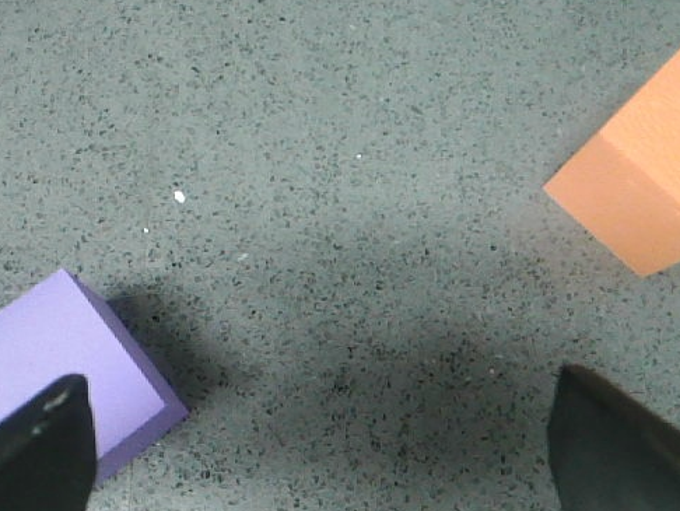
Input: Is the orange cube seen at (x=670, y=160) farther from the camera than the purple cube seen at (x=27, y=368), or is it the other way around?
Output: The orange cube
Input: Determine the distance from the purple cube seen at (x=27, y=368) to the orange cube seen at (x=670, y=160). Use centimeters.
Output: 24.1 centimeters
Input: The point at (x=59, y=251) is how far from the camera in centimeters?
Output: 29.5 centimeters
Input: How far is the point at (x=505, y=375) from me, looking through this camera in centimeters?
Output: 29.9 centimeters
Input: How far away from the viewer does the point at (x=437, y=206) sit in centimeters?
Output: 31.6 centimeters
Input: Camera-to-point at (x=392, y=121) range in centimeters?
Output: 32.5 centimeters
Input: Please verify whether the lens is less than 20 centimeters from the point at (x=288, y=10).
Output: No
